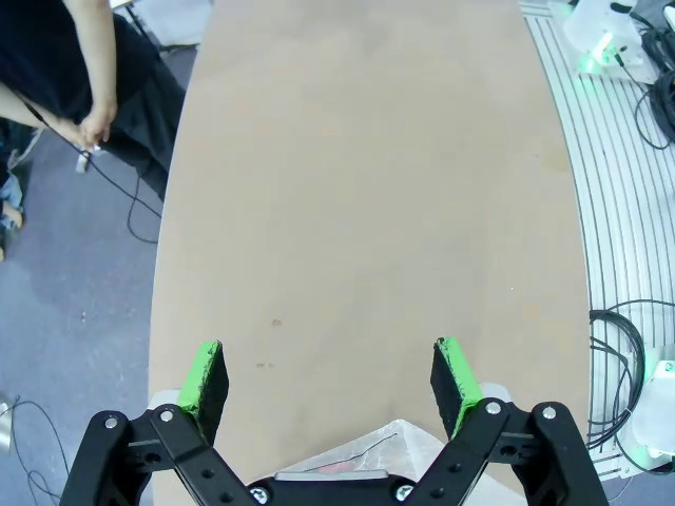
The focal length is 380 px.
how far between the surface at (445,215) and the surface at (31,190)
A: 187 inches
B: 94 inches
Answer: B: 94 inches
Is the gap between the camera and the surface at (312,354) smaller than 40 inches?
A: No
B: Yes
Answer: B: Yes
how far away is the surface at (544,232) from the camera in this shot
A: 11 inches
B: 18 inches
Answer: B: 18 inches
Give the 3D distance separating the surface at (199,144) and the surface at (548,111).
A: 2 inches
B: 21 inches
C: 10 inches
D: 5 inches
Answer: B: 21 inches
